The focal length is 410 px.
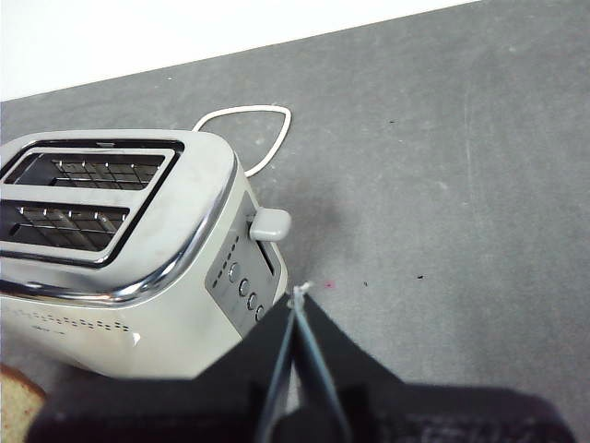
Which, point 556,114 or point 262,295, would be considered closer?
point 262,295

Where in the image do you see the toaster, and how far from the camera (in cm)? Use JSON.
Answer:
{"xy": [120, 277], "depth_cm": 24.5}

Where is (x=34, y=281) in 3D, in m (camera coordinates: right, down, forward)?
(-0.166, 0.038, 0.259)

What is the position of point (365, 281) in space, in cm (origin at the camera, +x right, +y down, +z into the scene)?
(6.2, 6.1, 41.1)

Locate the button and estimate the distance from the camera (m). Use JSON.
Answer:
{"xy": [234, 272], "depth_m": 0.296}

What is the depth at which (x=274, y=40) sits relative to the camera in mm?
754

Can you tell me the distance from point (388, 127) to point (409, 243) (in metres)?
0.187

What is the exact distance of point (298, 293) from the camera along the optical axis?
0.123 metres

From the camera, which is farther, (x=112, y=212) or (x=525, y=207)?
(x=525, y=207)

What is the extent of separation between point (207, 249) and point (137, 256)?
0.135ft

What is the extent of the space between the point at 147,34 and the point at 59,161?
493 millimetres

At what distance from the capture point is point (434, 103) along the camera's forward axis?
21.87 inches

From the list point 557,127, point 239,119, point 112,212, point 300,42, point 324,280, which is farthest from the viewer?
point 300,42

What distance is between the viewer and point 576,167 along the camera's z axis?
442mm

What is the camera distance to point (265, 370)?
0.083m

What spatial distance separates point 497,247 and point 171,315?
0.307 metres

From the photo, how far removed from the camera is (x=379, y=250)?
43.0 centimetres

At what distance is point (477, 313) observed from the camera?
36.8cm

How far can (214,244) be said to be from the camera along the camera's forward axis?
271mm
